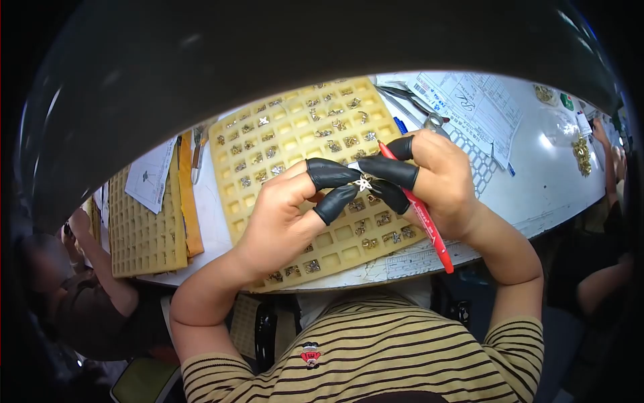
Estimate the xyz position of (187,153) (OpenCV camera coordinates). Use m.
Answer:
(-0.225, -0.081, 0.276)

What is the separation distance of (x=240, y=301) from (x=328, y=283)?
520 mm

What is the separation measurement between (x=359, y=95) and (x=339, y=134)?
72mm

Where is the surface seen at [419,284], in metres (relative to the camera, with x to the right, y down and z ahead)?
(0.249, 0.218, 0.474)

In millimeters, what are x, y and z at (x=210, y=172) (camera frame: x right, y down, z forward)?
(-179, -47, 284)

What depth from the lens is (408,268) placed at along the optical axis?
9.50 inches

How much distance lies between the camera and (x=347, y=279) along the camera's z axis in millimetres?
248

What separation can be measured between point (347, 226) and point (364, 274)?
0.066m

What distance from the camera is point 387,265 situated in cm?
24.5

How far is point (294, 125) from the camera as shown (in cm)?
26.6

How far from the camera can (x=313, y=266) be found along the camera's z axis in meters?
0.244

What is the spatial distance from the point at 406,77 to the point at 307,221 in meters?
0.255

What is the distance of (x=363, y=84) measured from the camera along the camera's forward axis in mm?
266

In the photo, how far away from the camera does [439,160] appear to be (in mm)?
132

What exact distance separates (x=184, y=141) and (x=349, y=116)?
0.855ft

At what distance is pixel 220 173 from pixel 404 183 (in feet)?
0.797

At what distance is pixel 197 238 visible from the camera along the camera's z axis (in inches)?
10.04

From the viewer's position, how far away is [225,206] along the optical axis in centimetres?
25.4
